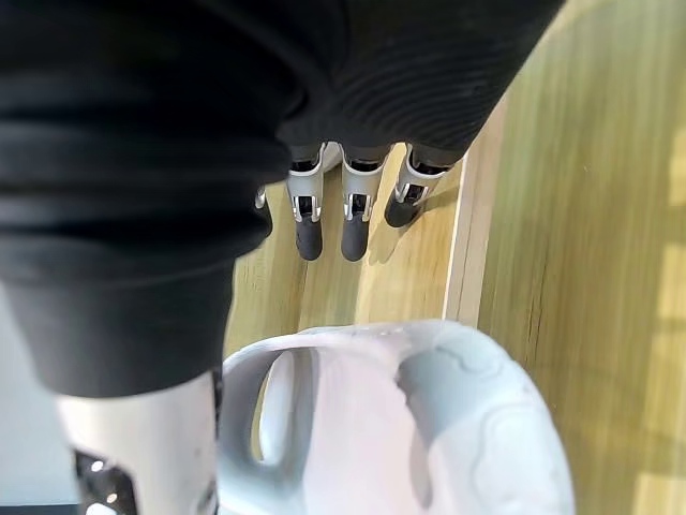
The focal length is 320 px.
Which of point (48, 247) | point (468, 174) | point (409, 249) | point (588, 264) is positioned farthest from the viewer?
point (588, 264)

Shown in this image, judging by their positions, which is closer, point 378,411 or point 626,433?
point 378,411

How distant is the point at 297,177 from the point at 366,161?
0.027 meters

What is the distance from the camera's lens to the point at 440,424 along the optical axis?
0.087m

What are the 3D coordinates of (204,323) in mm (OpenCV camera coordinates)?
(-22, 9, 55)

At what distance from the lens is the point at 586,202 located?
20.1cm

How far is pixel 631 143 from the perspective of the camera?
0.187m

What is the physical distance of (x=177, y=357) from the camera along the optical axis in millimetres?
53

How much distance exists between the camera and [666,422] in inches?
6.57

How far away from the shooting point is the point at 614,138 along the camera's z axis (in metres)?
0.194

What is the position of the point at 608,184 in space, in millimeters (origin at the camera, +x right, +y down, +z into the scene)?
(164, -50, 194)

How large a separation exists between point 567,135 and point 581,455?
0.657 feet

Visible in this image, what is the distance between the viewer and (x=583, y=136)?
0.206 metres

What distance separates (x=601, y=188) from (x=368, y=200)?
0.159m

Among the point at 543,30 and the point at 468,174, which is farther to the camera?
the point at 468,174

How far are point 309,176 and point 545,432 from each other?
10.8 centimetres

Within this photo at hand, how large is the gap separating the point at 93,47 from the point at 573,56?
0.919 ft

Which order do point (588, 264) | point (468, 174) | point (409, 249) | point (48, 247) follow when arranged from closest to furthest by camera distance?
point (48, 247), point (468, 174), point (409, 249), point (588, 264)

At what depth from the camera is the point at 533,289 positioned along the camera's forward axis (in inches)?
8.77

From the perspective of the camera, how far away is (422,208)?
14.7 cm

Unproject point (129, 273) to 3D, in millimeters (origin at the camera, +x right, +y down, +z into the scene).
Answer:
(-28, 1, 44)

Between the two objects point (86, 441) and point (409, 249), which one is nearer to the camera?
point (86, 441)

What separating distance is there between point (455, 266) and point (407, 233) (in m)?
0.037
